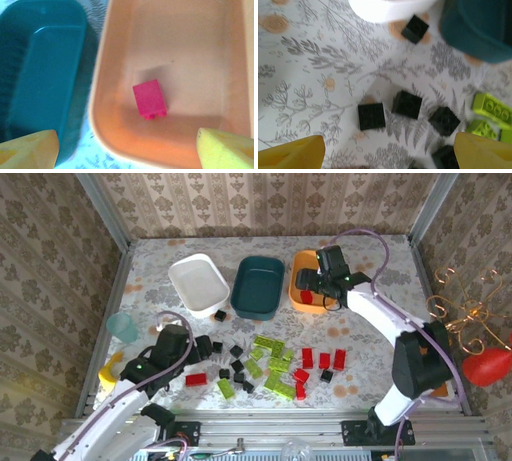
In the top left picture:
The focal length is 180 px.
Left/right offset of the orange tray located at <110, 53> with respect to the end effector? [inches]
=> left 0.7 in
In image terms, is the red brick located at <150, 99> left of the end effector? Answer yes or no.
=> no
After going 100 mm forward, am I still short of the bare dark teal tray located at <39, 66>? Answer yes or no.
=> yes
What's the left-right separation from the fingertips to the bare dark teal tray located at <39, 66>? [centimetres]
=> left 15.0 cm
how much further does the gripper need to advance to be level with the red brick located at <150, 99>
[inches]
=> 4.1 in
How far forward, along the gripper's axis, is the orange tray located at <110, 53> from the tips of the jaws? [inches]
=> 5.5 in
